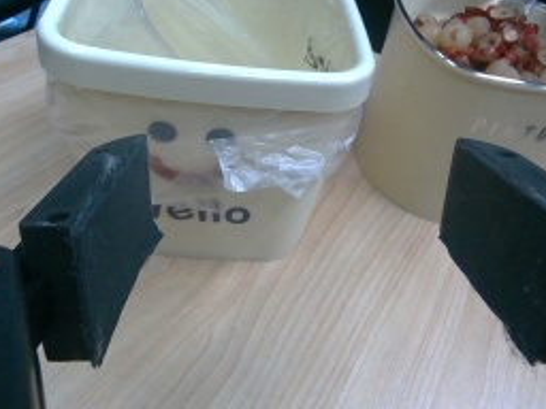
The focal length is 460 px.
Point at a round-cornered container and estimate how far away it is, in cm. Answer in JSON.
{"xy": [257, 109], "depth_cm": 20.9}
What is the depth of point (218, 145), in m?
0.22
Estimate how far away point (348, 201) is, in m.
0.35
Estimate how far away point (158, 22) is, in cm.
33.0
